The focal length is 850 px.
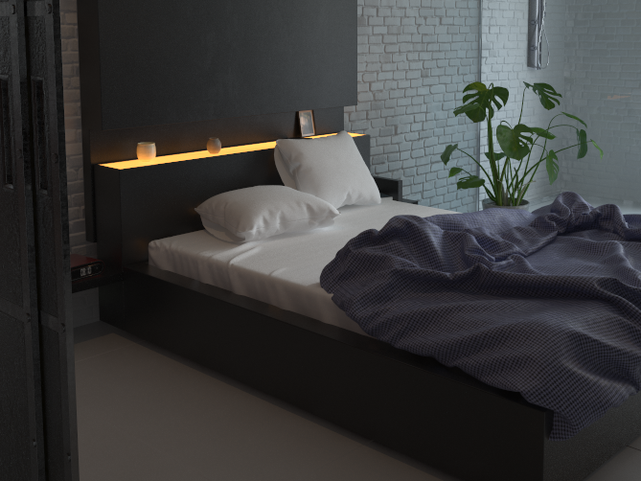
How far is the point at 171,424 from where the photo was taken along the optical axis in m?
3.14

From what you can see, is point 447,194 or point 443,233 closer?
point 443,233

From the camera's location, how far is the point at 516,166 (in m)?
6.01

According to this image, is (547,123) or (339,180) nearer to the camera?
(339,180)

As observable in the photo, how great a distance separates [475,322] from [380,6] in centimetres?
308

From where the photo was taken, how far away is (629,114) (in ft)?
17.5

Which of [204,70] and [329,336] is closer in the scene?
[329,336]

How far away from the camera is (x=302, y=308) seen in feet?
10.6

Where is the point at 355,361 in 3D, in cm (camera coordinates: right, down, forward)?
(12, 40, 291)

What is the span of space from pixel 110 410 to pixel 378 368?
41.9 inches

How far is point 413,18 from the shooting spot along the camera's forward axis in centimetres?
546

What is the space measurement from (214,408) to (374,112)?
2.63 m

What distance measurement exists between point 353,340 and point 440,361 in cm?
36

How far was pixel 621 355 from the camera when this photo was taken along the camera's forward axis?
2539 mm

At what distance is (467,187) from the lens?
532 centimetres

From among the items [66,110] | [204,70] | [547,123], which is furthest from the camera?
[547,123]

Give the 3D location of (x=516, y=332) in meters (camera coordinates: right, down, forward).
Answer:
(0.59, 0.27, 2.56)

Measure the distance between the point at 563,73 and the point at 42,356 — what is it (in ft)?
14.4

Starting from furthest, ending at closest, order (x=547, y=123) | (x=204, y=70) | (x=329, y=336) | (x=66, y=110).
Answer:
(x=547, y=123), (x=204, y=70), (x=66, y=110), (x=329, y=336)

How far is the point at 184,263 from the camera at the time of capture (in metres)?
3.72

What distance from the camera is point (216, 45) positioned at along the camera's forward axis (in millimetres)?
4150

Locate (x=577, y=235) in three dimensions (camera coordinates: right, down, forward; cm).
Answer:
(107, -2, 352)

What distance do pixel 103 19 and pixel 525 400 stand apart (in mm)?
2433
